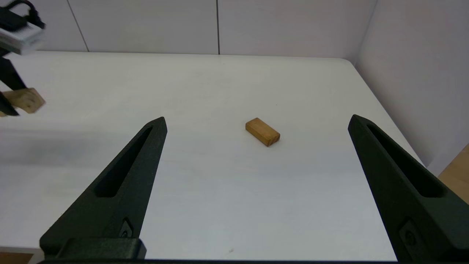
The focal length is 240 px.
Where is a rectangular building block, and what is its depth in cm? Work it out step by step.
Location: (263, 131)
Edges: (248, 121), (276, 142)
Size in pixels = sqrt((276 - 248)^2 + (142 - 121)^2) = 35 px
Actual size ≈ 6.6 cm
Depth = focal length * actual size / size in pixels = 240 * 6.6 / 35 = 45.3 cm
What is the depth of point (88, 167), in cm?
39.1
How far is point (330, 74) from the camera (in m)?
0.645
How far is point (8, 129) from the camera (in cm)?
46.3
